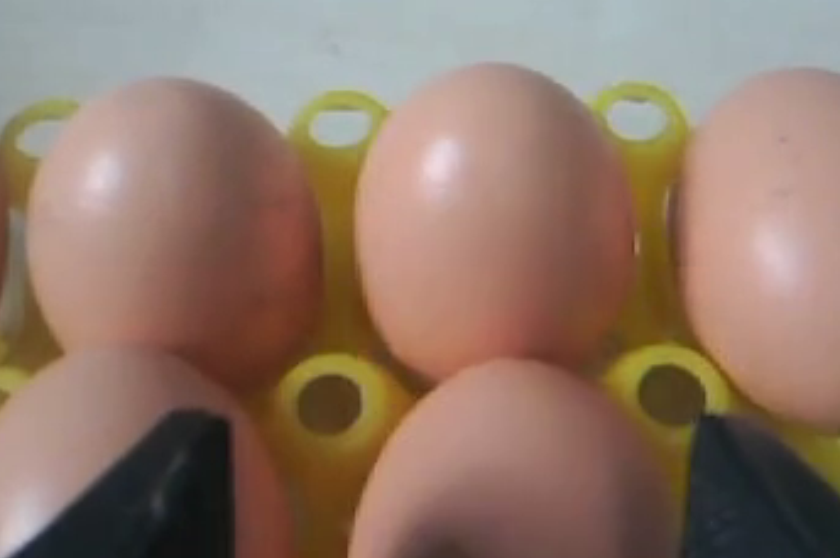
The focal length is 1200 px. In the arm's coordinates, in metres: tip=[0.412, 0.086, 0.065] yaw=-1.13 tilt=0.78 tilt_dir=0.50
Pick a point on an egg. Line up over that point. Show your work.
Egg: pixel (826, 245)
Going straight down, the gripper lands at: (471, 521)
Error right in the picture ≈ 0.045 m
Error up in the picture ≈ 0.037 m
Picture right, in the arm's axes = (cos(yaw), sin(yaw)) = (cos(-1.13), sin(-1.13)) = (0.427, -0.904)
Picture up, in the arm's axes = (-sin(yaw), cos(yaw)) = (0.904, 0.427)
Move = error right × picture right + error up × picture up = 0.045 × (0.427, -0.904) + 0.037 × (0.904, 0.427) = (0.053, -0.025) m
Target = tip + move = (0.412, 0.086) + (0.053, -0.025) = (0.465, 0.061) m
Distance to move = √(0.053² + (-0.025)²) = 0.059 m
Lined up to begin with (within 0.02 m)? 0.059 ≥ 0.02, so no
